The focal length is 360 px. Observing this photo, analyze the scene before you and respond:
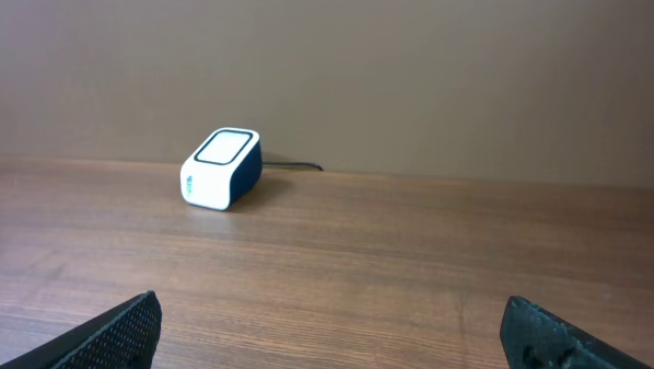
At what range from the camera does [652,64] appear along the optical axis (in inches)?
19.15

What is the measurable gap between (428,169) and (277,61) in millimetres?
312

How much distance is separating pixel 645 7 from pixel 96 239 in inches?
30.96

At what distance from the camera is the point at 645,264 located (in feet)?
1.299

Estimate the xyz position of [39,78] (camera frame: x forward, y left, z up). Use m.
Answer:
(0.664, 0.538, 0.199)

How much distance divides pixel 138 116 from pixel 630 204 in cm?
83.4

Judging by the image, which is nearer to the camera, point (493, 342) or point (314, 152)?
point (493, 342)

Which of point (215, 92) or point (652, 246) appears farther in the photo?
point (215, 92)

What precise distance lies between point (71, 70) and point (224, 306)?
571 mm

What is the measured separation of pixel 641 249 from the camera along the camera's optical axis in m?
0.421

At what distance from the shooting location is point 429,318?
0.333 metres

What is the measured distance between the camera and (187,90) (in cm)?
62.4

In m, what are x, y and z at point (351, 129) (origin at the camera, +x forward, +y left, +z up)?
(0.607, -0.043, 0.094)

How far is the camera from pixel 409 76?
1.802 ft

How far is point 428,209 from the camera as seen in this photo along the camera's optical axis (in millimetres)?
514

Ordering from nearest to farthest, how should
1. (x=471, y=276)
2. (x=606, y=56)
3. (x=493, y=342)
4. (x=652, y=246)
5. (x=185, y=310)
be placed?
(x=493, y=342)
(x=185, y=310)
(x=471, y=276)
(x=652, y=246)
(x=606, y=56)

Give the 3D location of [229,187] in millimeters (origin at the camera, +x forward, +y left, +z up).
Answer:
(506, 138, -4)

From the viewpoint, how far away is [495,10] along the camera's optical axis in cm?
48.9

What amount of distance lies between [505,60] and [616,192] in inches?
10.97

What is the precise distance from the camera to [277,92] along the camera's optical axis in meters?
0.598

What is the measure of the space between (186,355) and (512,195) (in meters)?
0.493

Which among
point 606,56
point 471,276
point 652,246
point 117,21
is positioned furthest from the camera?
point 117,21

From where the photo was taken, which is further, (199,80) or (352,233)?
(199,80)
